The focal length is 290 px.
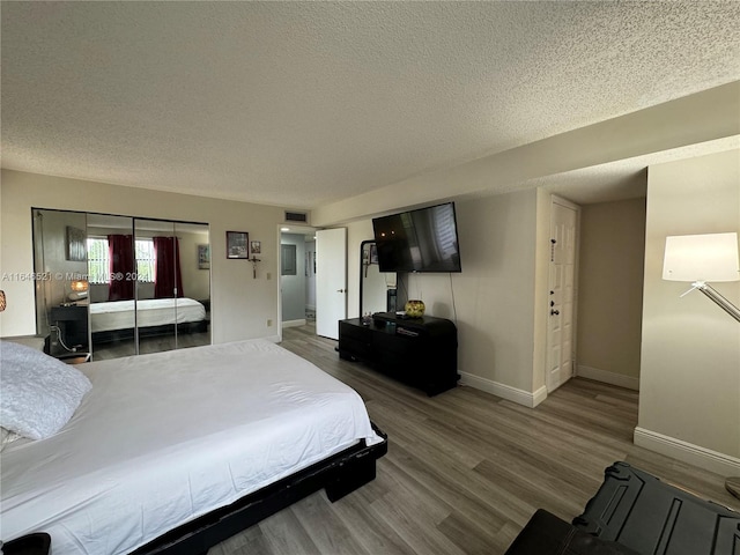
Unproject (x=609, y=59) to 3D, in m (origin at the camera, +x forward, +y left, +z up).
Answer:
(1.52, -1.26, 1.15)

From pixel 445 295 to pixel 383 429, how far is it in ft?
5.92

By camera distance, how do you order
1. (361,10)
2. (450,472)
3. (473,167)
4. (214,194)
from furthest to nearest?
(214,194), (473,167), (450,472), (361,10)

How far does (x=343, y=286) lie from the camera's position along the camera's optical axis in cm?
516

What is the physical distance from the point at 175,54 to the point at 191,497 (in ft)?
6.87

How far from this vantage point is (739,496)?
1.74m

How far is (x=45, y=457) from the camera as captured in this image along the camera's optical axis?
1.19 meters

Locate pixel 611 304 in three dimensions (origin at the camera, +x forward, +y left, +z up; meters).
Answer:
(3.46, -2.90, -0.33)

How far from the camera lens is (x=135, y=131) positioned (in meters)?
2.28

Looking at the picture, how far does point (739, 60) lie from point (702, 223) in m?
0.96

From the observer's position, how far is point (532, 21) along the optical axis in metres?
1.27

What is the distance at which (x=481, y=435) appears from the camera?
243cm

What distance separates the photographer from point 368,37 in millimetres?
1354

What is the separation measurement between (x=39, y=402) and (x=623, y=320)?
16.2 ft

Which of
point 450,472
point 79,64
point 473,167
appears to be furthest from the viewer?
point 473,167

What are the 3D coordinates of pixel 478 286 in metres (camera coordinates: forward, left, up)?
(3.33, -1.25, -0.10)

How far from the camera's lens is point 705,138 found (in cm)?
178

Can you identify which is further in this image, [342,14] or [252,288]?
[252,288]

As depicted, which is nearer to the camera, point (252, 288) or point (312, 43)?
point (312, 43)

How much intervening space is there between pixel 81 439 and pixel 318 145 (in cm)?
242

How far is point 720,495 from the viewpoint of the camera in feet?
5.87

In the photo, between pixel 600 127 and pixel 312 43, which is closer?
pixel 312 43

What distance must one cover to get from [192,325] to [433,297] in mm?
3627
